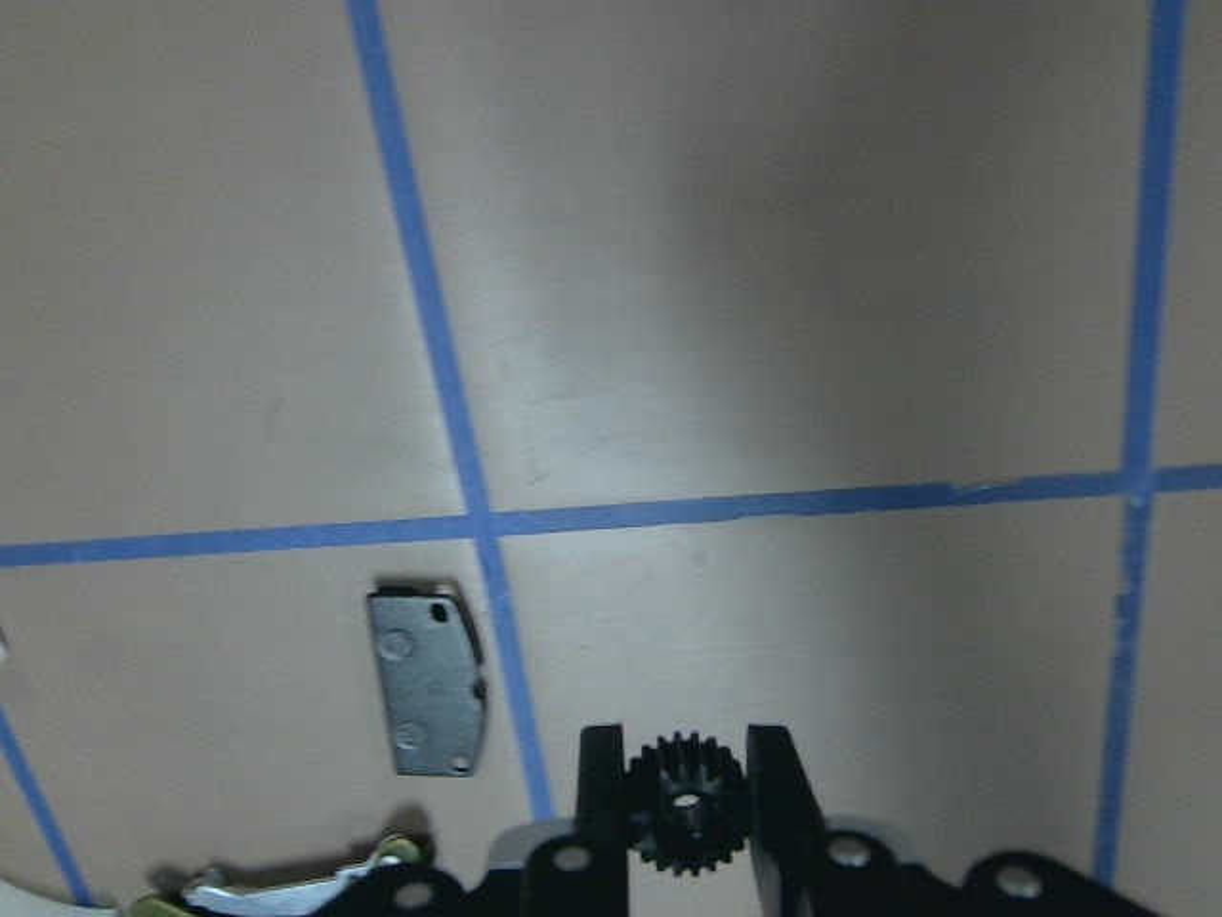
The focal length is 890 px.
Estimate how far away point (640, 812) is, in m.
0.15
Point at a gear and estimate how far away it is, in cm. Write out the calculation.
Pixel: (684, 782)
Edge pixels: (682, 739), (693, 874)
Size in pixels = sqrt((693 - 682)^2 + (874 - 739)^2) = 135 px
Physical size ≈ 2.1 cm
Distance from the camera = focal length * physical size / size in pixels = 890 * 2.1 / 135 = 13.8 cm
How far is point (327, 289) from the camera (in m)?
0.32
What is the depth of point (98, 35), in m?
0.29
